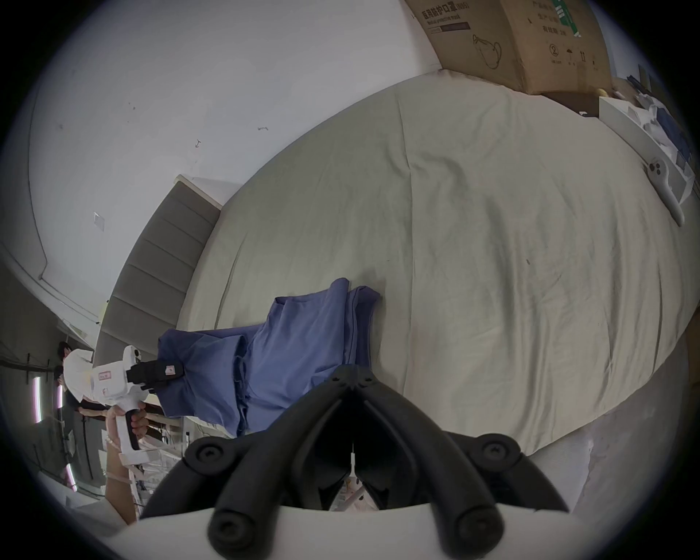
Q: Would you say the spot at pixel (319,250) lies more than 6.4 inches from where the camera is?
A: yes
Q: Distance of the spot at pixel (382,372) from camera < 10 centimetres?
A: no
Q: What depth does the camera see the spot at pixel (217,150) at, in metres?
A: 0.848
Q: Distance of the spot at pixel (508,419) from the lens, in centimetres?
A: 11.6
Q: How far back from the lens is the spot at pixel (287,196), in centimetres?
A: 52.8
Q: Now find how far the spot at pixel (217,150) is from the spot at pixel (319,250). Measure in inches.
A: 42.7
